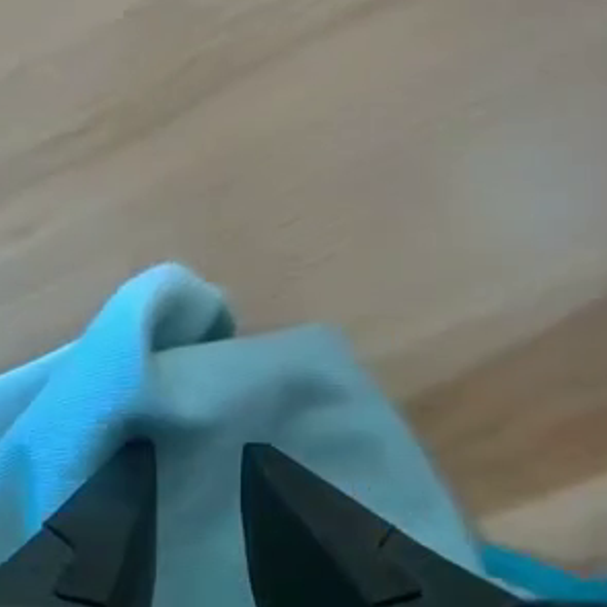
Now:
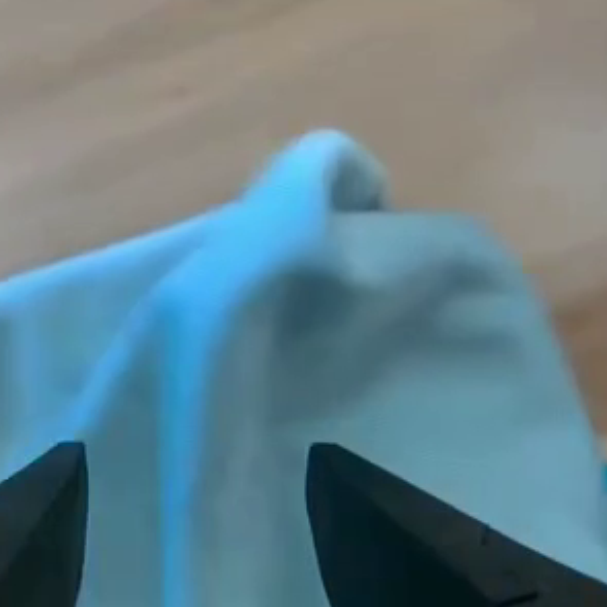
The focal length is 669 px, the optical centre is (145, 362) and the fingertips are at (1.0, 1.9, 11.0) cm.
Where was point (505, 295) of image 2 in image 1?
[353, 402]
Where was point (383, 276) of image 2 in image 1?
[219, 407]
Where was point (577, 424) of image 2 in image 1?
[445, 511]
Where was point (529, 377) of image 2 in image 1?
[391, 473]
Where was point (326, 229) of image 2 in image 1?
[149, 372]
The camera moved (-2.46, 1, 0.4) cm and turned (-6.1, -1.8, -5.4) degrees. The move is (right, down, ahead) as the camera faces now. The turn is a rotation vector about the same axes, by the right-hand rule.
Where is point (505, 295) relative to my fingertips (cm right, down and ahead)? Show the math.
Same point in image 1: (353, 402)
Lens distortion: small
With the camera's turn undone = (353, 402) rotated by (6.1, 1.8, 5.4) degrees = (374, 351)
Disparity in x = 374 - 505 = -131 px
Pixels from centre = 374 - 145 = 229 px
Depth = (focal length · move right - pixels from centre · move ahead) / disparity = (669 · (-2.46) - 229 · 0.4) / (-131) = (-1645.74 - 91.6) / (-131) = -1737.34 / (-131) = 13.3 cm
Right of the camera = (x - centre x) · depth / focal length = (505 - 145) · 13.3 / 669 = 7.2 cm
Down from the camera = (y - centre y) · depth / focal length = (295 - 362) · 13.3 / 669 = -1.3 cm
From the fingertips = (right, down, depth) - fingertips = (7.2, -1.3, 13.3) - (1.0, 1.9, 11.0) = (6.2, -3.2, 2.3) cm
If I closed now, would that point be between the fingertips? no
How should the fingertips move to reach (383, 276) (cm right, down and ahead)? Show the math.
Same point in image 1: (219, 407)
Lens distortion: small
With the camera's turn undone = (219, 407) rotated by (6.1, 1.8, 5.4) degrees = (239, 344)
Disparity in x = 239 - 383 = -144 px
Pixels from centre = 239 - 145 = 94 px
Depth = (focal length · move right - pixels from centre · move ahead) / disparity = (669 · (-2.46) - 94 · 0.4) / (-144) = (-1645.74 - 37.6) / (-144) = -1683.34 / (-144) = 11.7 cm
Right of the camera = (x - centre x) · depth / focal length = (383 - 145) · 11.7 / 669 = 4.2 cm
Down from the camera = (y - centre y) · depth / focal length = (276 - 362) · 11.7 / 669 = -1.5 cm
From the fingertips = (right, down, depth) - fingertips = (4.2, -1.5, 11.7) - (1.0, 1.9, 11.0) = (3.2, -3.4, 0.7) cm
If I closed now, would that point be between the fingertips? no
